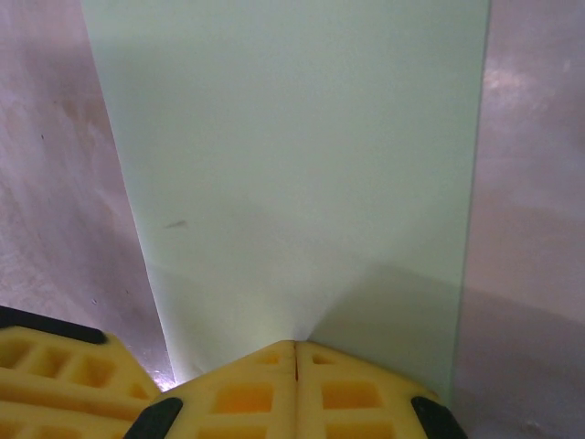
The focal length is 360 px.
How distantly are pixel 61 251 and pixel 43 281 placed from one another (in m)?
0.070

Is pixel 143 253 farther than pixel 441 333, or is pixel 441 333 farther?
pixel 143 253

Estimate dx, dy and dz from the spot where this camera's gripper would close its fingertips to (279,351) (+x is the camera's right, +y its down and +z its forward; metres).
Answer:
(-0.004, -0.006, -0.011)

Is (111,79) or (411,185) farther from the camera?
(111,79)

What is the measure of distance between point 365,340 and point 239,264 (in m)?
0.038

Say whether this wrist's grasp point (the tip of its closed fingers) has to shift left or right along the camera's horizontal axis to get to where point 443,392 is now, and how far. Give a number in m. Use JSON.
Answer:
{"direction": "right", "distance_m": 0.029}

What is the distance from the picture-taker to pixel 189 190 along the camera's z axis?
9.8cm

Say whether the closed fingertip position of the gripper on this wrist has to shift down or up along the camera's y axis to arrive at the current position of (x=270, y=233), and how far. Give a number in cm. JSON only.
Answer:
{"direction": "up", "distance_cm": 3.3}

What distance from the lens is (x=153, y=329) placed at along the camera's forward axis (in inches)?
5.87

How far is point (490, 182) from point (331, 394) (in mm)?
49

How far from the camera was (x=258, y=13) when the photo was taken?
66 millimetres

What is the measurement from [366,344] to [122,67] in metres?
0.096

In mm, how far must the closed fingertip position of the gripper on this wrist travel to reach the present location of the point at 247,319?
19

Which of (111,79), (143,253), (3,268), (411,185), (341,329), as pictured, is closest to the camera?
(411,185)

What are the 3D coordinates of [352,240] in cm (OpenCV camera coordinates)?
(1.2, 0.3, 7.1)

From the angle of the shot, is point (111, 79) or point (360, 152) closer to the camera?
point (360, 152)

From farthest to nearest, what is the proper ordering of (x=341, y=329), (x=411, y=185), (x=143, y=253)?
1. (x=143, y=253)
2. (x=341, y=329)
3. (x=411, y=185)

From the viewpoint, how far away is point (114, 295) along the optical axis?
0.537 ft

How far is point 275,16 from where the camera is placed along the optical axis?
64 millimetres

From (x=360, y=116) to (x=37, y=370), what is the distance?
0.107 metres

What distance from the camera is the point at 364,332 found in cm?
7.7

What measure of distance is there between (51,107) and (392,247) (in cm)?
13.9

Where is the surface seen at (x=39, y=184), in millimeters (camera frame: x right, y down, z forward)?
(-124, -19, 175)

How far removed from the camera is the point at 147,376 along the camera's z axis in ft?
0.355

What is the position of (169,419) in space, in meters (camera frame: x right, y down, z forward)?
(-0.020, 0.032, 0.058)

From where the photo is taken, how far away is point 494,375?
62mm

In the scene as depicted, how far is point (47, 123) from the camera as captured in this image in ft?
0.470
